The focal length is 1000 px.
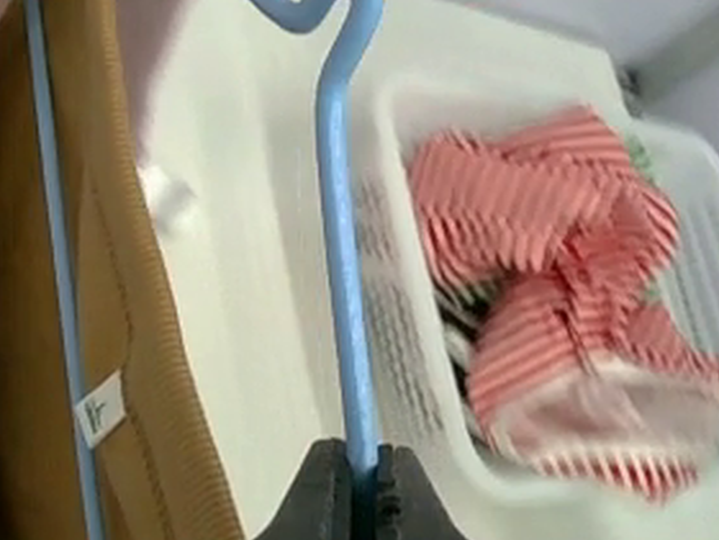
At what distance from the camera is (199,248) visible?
1.992 feet

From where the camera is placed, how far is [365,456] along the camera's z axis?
0.440 ft

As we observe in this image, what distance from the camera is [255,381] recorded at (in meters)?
0.590

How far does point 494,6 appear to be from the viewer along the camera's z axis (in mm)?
886

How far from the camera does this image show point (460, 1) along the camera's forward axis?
34.29 inches

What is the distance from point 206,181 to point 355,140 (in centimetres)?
11.8

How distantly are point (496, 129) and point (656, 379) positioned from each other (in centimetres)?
19.7

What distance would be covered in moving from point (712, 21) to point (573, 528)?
0.526 m

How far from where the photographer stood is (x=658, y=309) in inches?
26.00

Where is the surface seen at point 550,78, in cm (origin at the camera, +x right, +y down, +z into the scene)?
(17.2, -17.1, 90.8)

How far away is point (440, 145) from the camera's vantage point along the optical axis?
625 mm

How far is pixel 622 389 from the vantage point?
59.6 centimetres

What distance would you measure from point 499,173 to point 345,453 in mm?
483

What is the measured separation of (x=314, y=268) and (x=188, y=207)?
0.104 m

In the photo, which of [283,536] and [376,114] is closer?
[283,536]

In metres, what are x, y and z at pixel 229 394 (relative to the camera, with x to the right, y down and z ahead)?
(-0.074, 0.072, 0.576)

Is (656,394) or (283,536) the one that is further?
(656,394)

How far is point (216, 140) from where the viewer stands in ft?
2.135

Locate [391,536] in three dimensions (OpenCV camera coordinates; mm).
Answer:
(3, 28, 104)

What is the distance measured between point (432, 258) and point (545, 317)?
78mm
